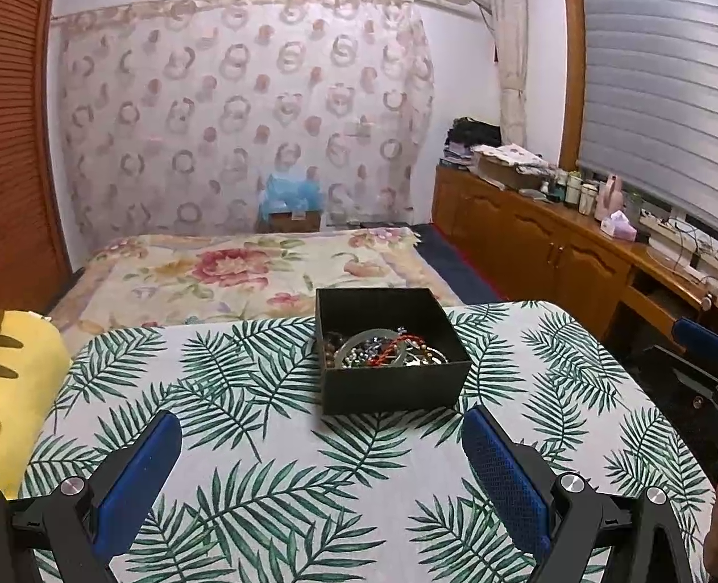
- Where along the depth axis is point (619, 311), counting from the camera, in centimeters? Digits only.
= 111.7
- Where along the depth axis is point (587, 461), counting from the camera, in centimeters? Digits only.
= 25.2
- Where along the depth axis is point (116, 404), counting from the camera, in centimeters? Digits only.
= 26.1
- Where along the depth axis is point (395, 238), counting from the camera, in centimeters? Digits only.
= 149.0
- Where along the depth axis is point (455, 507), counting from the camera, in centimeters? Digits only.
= 21.9
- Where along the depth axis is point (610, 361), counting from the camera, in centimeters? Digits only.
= 38.5
